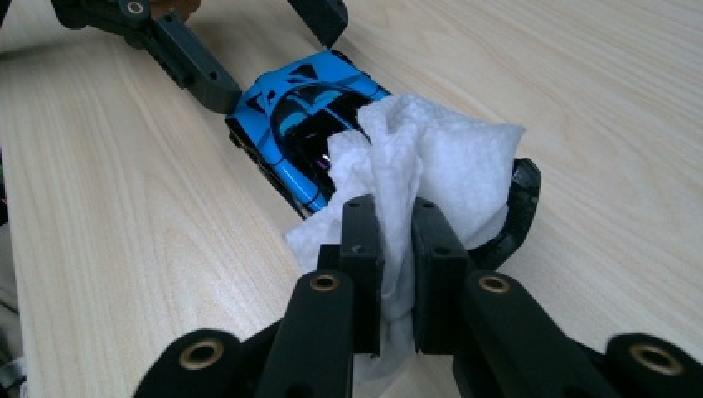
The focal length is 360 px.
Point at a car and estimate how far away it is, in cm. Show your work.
Pixel: (300, 103)
Edges: (264, 174), (353, 65)
Size in the image = √((353 - 264)² + (174 - 65)²) = 141 px
Real size ≈ 6.6 cm
Distance from the camera = focal length · real size / size in the image = 360 · 6.6 / 141 = 16.9 cm
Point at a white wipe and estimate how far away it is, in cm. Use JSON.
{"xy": [438, 158], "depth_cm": 9.9}
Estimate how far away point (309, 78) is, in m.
0.173
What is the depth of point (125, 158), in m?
0.195
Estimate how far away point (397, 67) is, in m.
0.207
